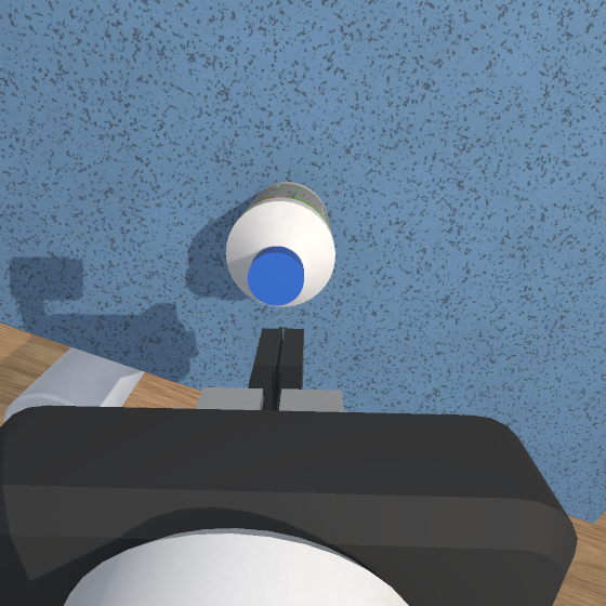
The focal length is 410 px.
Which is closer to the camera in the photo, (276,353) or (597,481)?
(276,353)

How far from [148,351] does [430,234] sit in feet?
0.922

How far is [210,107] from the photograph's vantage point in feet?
1.028

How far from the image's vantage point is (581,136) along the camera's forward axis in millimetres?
319

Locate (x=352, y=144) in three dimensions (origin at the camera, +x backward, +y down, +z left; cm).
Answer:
(-32.3, -12.4, -3.9)

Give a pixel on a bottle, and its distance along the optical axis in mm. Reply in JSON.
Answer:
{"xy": [281, 246], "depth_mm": 228}

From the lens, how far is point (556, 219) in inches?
13.52

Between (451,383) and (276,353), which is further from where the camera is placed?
(451,383)

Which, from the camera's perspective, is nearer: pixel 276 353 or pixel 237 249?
pixel 276 353

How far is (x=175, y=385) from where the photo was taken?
1.236 metres

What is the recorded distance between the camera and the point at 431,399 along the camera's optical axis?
1.362ft

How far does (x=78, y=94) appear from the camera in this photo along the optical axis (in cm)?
31.1

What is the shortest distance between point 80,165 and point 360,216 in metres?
0.231

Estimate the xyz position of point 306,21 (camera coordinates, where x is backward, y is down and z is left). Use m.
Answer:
(-0.291, -0.199, -0.003)

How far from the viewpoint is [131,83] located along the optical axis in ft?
1.010

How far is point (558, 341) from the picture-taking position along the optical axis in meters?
0.388

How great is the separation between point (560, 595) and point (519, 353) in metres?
1.799

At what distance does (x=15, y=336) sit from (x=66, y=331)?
990mm
